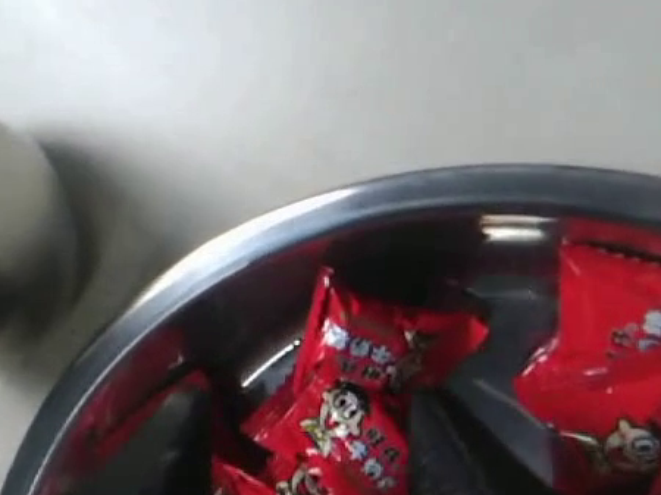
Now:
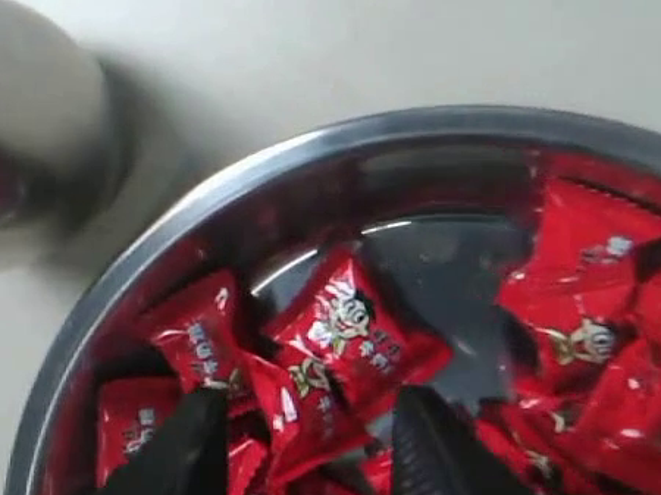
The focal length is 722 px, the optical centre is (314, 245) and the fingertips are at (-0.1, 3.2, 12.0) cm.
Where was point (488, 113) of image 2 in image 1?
[490, 175]
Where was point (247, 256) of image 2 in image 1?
[226, 352]
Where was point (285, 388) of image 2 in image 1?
out of view
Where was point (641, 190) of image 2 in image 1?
out of view
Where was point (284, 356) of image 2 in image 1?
[270, 469]
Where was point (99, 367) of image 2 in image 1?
[66, 490]
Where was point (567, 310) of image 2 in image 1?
[598, 409]
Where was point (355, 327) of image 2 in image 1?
[346, 424]
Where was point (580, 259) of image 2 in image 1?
[610, 342]
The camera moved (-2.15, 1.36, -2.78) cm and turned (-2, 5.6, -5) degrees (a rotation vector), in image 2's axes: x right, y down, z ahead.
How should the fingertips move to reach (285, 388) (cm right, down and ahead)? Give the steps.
In image 1: out of view, so can't triangulate
Estimated depth ≈ 18.5 cm
Right of the camera = (x - centre x) * depth / focal length = (285 - 314) * 18.5 / 722 = -0.7 cm
Down from the camera = (y - centre y) * depth / focal length = (388 - 245) * 18.5 / 722 = 3.7 cm
From the fingertips = (right, down, depth) - fingertips = (-0.7, 3.7, 18.5) - (-0.1, 3.2, 12.0) = (-0.6, 0.5, 6.5) cm
Between the fingers? no
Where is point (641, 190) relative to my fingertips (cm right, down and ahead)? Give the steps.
In image 1: out of view, so can't triangulate
Estimated depth ≈ 15.3 cm
Right of the camera = (x - centre x) * depth / focal length = (641 - 314) * 15.3 / 722 = 6.9 cm
Down from the camera = (y - centre y) * depth / focal length = (190 - 245) * 15.3 / 722 = -1.2 cm
From the fingertips = (right, down, depth) - fingertips = (6.9, -1.2, 15.3) - (-0.1, 3.2, 12.0) = (7.0, -4.4, 3.3) cm
Between the fingers? no
